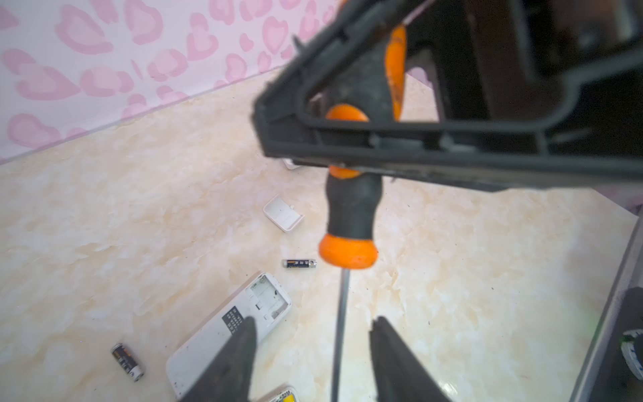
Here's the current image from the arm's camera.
I need to move sideways to line up with the screwdriver, and the move is 12 mm to the right.
I need to move sideways to line up with the black label at x=233, y=319, and the move is 86 mm to the left.
I need to move sideways to line up with the black battery at x=121, y=353, and the move is 197 mm to the left.
The approach depth from the fingertips to the black battery at x=121, y=353 is about 83 mm.
In the wrist camera image, pointing straight at the screwdriver requires the gripper to move up.
Along where the gripper points, the separation between its tips and the black label at x=233, y=319 is 107 mm.
